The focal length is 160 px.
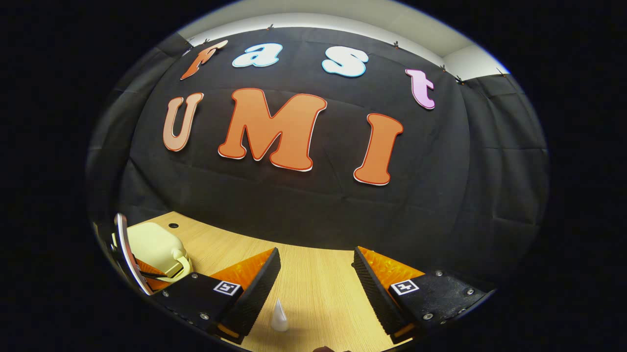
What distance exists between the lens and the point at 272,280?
10.8 cm

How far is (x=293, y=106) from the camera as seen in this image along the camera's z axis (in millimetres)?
500

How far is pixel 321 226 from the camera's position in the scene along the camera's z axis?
60.5cm

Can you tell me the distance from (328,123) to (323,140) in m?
0.074

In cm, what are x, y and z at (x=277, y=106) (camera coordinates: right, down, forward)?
(-13.6, -30.5, 49.9)

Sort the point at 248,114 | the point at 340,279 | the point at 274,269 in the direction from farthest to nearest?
1. the point at 248,114
2. the point at 340,279
3. the point at 274,269

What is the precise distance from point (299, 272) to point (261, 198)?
0.336 metres

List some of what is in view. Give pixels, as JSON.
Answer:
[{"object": "suitcase", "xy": [152, 244]}]

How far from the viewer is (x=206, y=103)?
47.6 centimetres

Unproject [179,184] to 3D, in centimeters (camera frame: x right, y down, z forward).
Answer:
(-61.9, 2.0, 52.1)

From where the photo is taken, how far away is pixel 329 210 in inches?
23.09

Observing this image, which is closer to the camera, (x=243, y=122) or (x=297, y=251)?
(x=243, y=122)

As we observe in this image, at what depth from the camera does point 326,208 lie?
1.914 ft

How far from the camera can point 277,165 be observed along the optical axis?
0.529 meters

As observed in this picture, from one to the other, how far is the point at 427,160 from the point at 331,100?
50.5 centimetres

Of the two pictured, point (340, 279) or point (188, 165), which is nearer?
point (340, 279)

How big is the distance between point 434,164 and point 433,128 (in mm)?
190

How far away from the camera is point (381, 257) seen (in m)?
0.112
